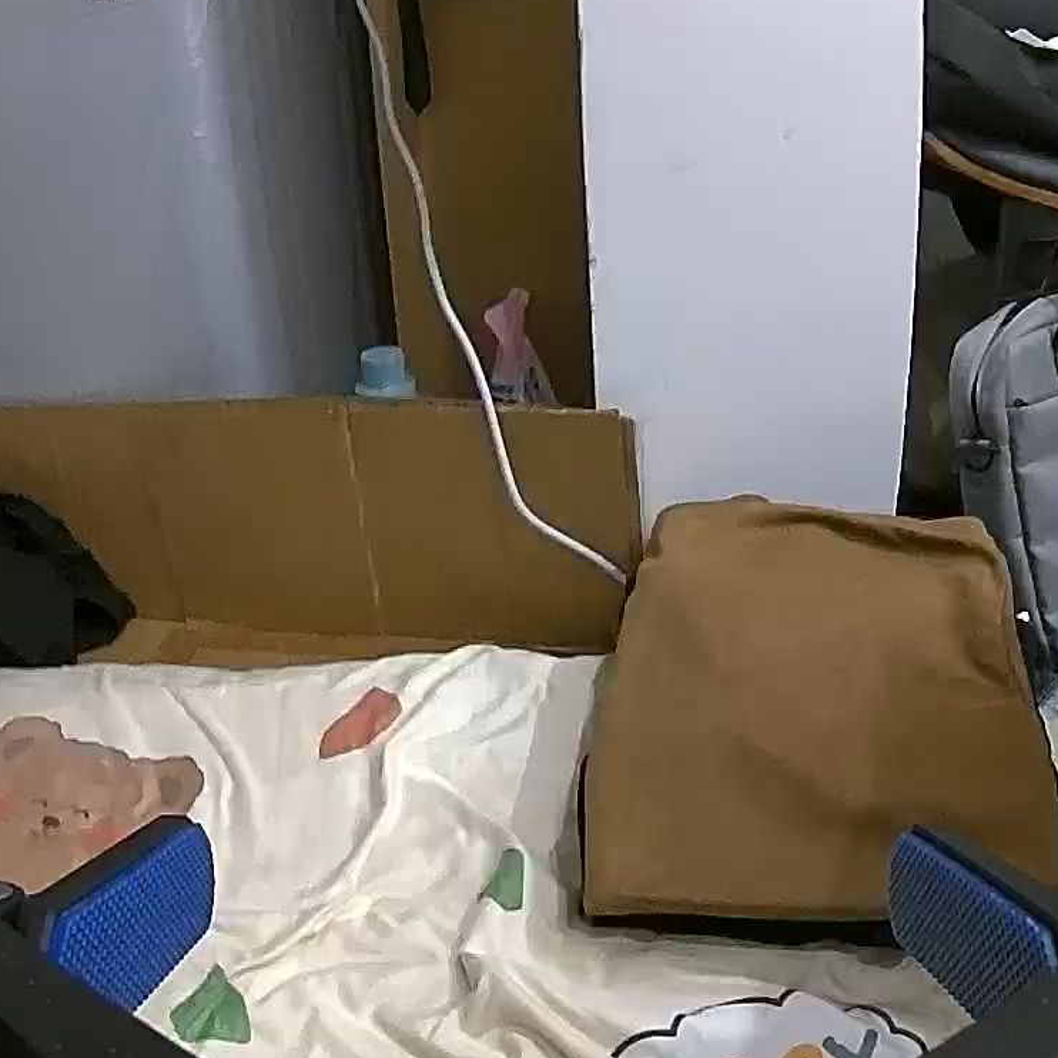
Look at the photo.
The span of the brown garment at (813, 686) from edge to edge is 27 cm.
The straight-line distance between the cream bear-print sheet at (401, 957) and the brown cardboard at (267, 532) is 45 cm.
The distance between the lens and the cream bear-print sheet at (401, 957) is 61 cm.
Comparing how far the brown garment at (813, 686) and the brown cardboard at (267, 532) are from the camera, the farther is the brown cardboard.
